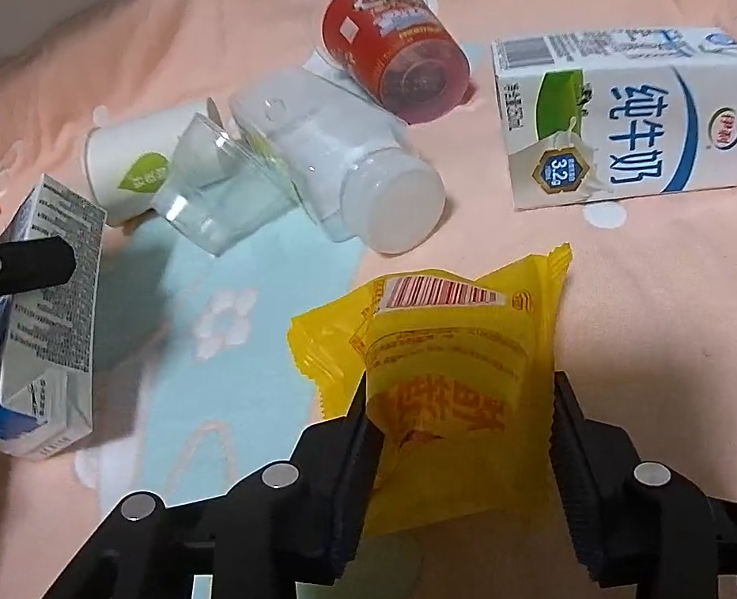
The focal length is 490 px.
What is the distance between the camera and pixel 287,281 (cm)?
21.3 cm, roughly.
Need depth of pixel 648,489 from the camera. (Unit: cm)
I'd estimate 6.8 cm.
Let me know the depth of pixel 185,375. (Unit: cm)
It's about 19.4 cm away.
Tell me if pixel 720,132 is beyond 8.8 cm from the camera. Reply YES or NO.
YES
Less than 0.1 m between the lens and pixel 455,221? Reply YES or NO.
NO
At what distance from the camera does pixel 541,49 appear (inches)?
About 6.2 in from the camera.
